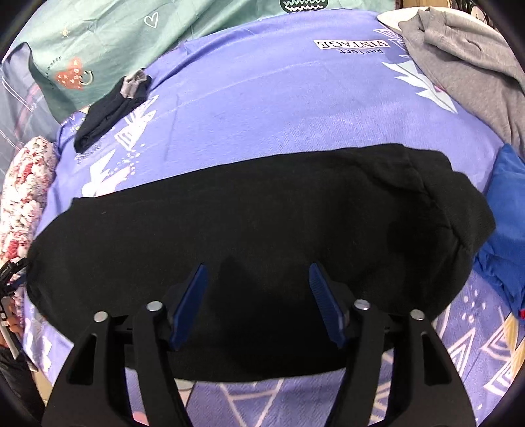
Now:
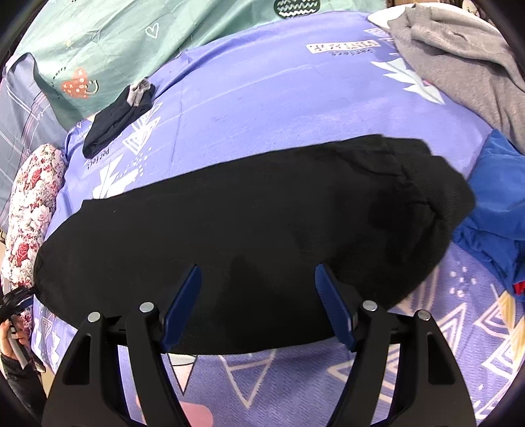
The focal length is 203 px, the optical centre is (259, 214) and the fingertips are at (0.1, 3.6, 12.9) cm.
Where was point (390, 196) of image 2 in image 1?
[411, 215]
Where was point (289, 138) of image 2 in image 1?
[297, 141]
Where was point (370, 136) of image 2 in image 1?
[389, 146]
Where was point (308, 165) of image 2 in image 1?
[321, 173]
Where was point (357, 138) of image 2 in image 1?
[375, 147]
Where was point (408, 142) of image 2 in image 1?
[430, 155]
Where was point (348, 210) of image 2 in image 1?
[367, 229]
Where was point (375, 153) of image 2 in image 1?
[396, 165]
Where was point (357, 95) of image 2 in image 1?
[368, 97]
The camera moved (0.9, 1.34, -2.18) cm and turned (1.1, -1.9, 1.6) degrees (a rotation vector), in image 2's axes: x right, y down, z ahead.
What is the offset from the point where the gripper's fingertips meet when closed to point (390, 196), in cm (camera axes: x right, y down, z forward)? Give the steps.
In image 1: (411, 215)
Lens distortion: too large to triangulate
Estimated depth ≈ 12.5 cm
Right of the camera ≈ 9.5 cm
Down from the camera ≈ -1.3 cm
From the fingertips = (right, down, depth) - fingertips = (9.5, -1.3, 12.5) - (0.1, 3.6, 12.9) = (9.4, -4.9, -0.4) cm
Between the fingers? no
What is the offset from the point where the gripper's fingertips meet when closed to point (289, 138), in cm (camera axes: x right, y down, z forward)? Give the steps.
In image 1: (297, 141)
Lens distortion: small
Corrected for the turn = (297, 141) rotated by (-1.1, 1.9, -1.6) degrees = (302, 144)
Parallax in x = 302 - 289 = 13 px
Pixels from centre = 302 - 259 = 43 px
Depth = (focal length * move right - pixels from centre * move ahead) / parallax = (203 * 0.9 - 43 * (-2.18)) / 13 = (182.7 - (-93.74)) / 13 = 276.44 / 13 = 21.3 cm
Right of the camera ≈ 3.3 cm
Down from the camera ≈ -8.5 cm
From the fingertips = (right, down, depth) - fingertips = (3.3, -8.5, 21.3) - (0.1, 3.6, 12.9) = (3.2, -12.1, 8.4) cm
Between the fingers? no
